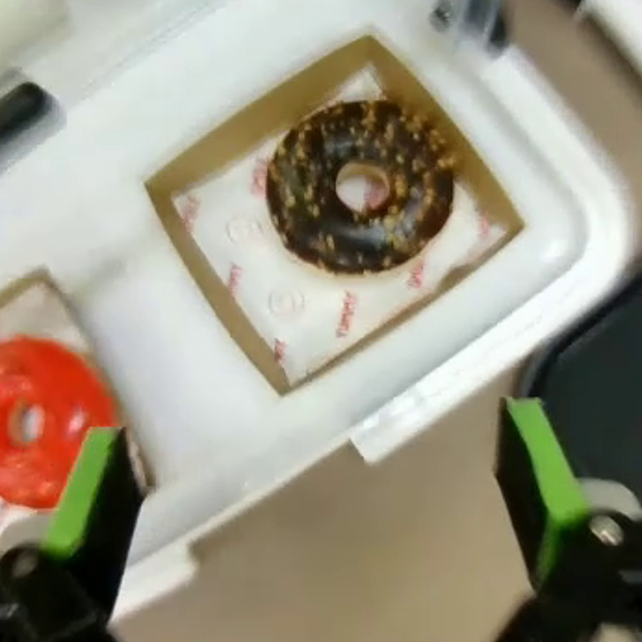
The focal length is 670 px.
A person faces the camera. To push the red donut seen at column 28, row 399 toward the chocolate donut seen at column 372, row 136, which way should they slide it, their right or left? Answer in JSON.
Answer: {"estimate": "left"}
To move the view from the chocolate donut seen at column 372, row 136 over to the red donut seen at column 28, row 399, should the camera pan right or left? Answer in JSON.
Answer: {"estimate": "left"}
